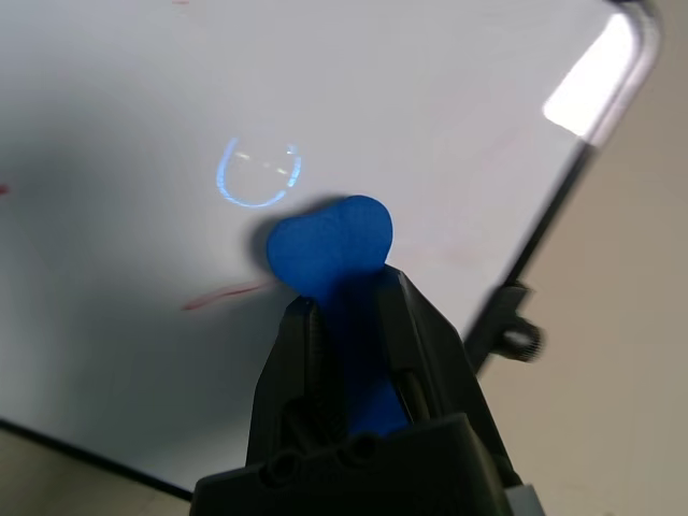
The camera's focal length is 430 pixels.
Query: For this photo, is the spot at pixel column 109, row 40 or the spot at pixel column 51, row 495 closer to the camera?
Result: The spot at pixel column 109, row 40.
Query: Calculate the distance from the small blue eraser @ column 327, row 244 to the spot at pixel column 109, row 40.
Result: 9.0 centimeters.
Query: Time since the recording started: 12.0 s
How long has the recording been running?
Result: 12.0 seconds
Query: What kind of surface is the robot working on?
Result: It is working on a whiteboard with a dark frame and a few marks on it.
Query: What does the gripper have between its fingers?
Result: It is holding a soft-looking blue object with a rounded, two-lobed end.
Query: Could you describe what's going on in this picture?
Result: A black gripper holds a blue object with a rounded end against or close to a whiteboard. The board has a reddish streak and a few small red marks, and a bright bluish U-shaped curve shows on it. A dark frame edge with a knob is on the right, with a plain beige area beyond it.
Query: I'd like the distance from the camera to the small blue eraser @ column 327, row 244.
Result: 12.5 centimeters.
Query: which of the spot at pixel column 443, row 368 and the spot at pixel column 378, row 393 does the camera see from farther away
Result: The spot at pixel column 378, row 393.
